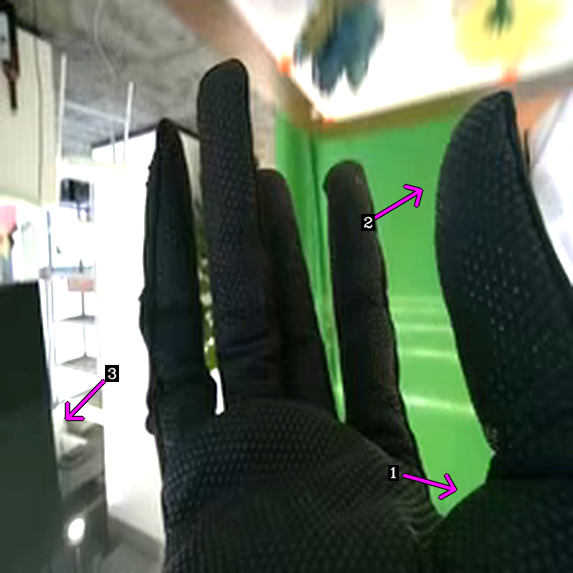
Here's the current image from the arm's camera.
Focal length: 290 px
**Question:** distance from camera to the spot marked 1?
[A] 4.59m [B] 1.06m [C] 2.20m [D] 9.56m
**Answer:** [B] 1.06m

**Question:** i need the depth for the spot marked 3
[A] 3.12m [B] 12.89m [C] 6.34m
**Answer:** [A] 3.12m

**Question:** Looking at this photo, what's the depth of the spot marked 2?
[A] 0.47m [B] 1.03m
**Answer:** [B] 1.03m

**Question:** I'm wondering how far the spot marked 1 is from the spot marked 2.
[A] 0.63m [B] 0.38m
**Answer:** [A] 0.63m

